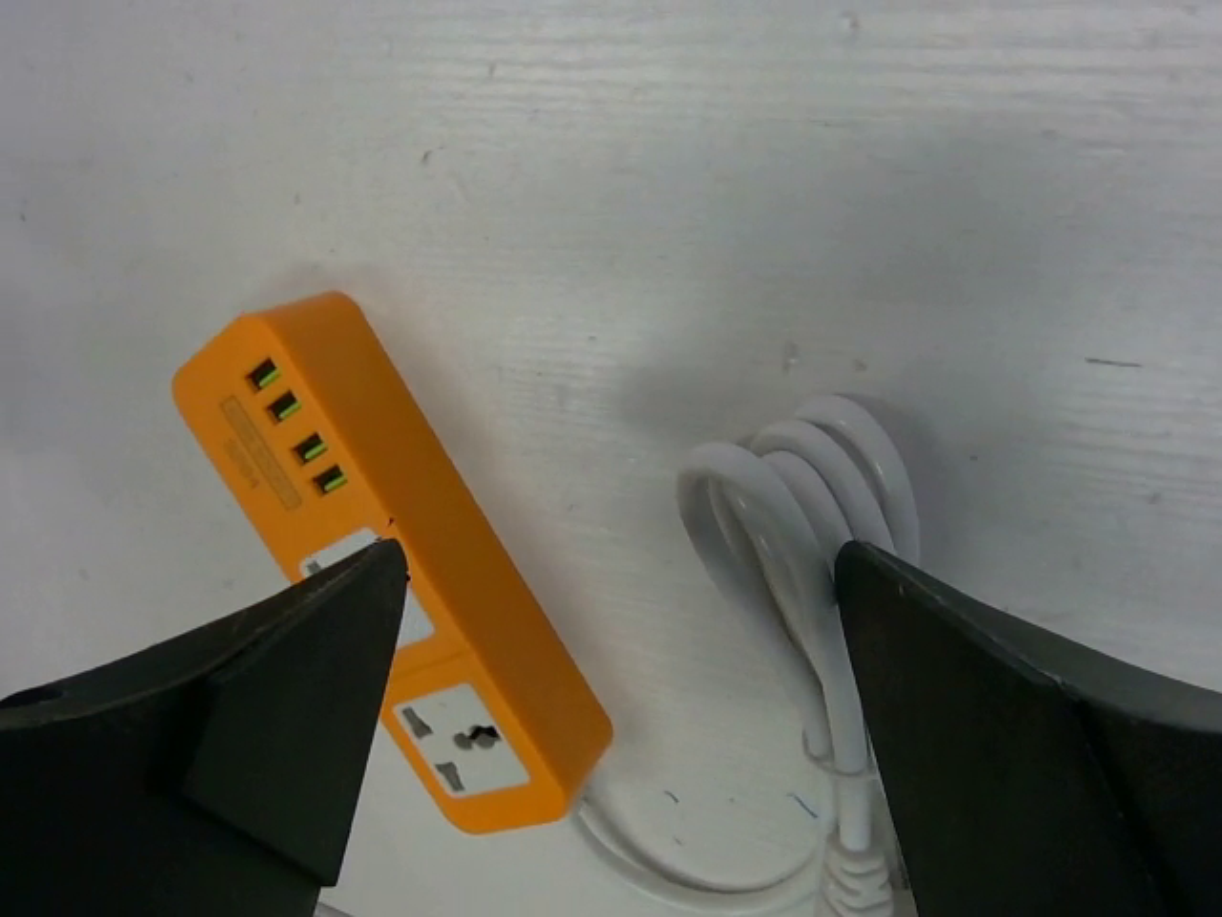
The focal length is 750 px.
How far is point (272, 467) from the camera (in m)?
0.20
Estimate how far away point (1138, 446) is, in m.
0.15
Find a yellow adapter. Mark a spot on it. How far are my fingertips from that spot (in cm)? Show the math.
Where the fingertips would meet: pixel (619, 561), depth ≈ 14.9 cm
Yellow adapter: pixel (294, 400), depth ≈ 19.2 cm
Ahead = object depth - fingertip depth = 19.2 - 14.9 = 4.3 cm
Right of the fingertips ≈ -8.3 cm
Down from the fingertips ≈ -3.6 cm
Straight-line distance = √(ahead² + right² + down²) = √(4.3² + (-8.3)² + (-3.6)²) = 10.0 cm
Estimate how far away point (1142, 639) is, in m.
0.16
